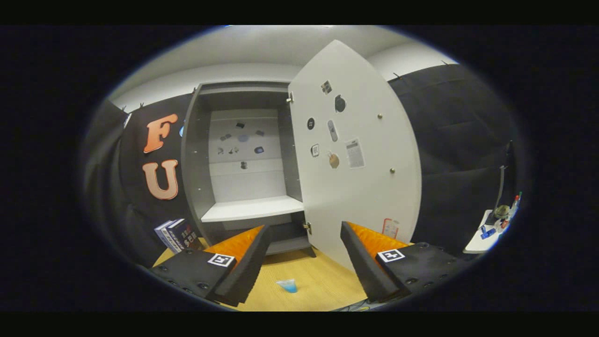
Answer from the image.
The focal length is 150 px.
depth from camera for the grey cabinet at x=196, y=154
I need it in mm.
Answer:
480 mm
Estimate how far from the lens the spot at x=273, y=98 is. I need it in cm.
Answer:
62.6 cm
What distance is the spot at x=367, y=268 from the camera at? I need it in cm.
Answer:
7.2 cm
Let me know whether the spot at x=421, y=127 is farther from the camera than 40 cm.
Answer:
yes
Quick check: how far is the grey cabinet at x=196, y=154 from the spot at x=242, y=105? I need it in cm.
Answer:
36.4 cm
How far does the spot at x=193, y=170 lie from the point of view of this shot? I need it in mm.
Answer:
435 mm
